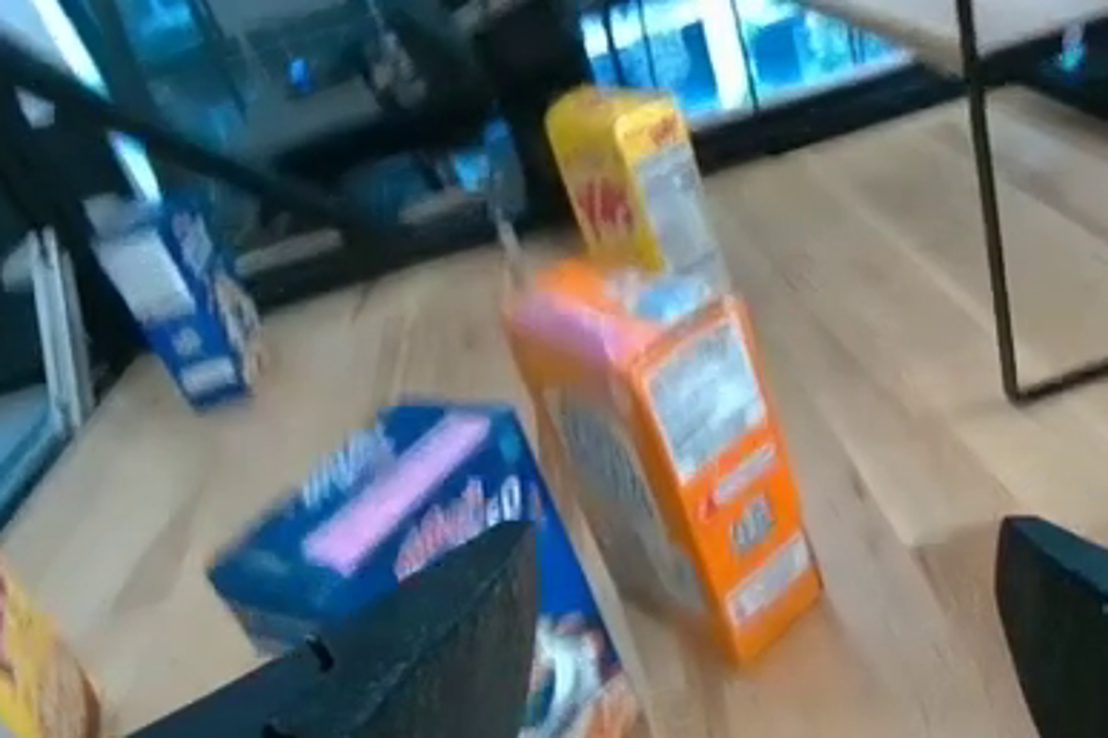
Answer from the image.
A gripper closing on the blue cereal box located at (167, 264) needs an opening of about 2.7 inches.
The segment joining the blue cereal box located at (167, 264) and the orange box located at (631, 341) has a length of 16.9 inches.
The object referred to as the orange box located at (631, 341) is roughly 5.1 inches long.
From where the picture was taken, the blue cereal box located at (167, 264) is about 21.8 inches away.
